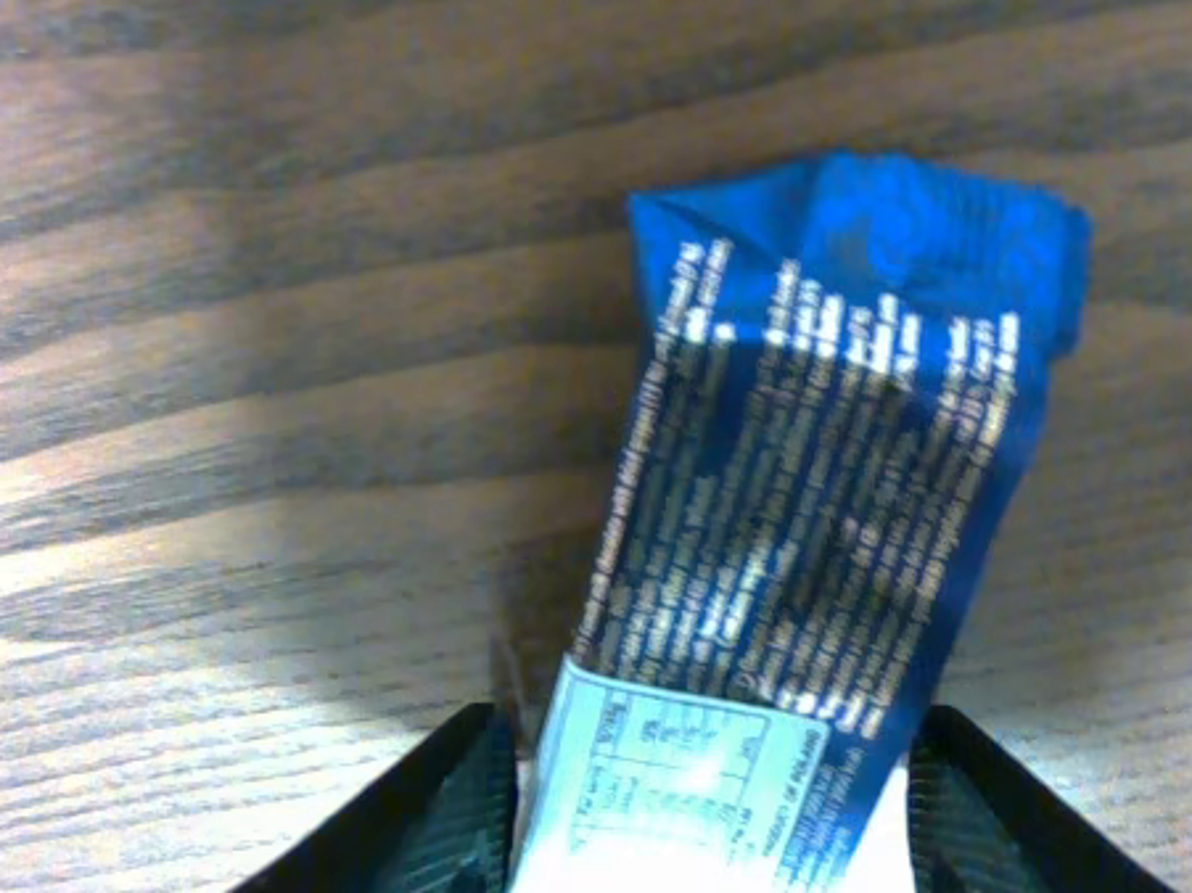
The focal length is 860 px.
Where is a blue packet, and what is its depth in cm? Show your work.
Position in the image: (865, 281)
Edge pixels: (608, 519), (975, 582)
Size in pixels = sqrt((975 - 608)^2 + (582 - 519)^2) = 372 px
Real size: about 3.2 cm
Distance from the camera = focal length * real size / size in pixels = 860 * 3.2 / 372 = 7.4 cm
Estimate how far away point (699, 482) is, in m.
0.070
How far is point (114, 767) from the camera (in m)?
0.102
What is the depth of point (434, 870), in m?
0.073
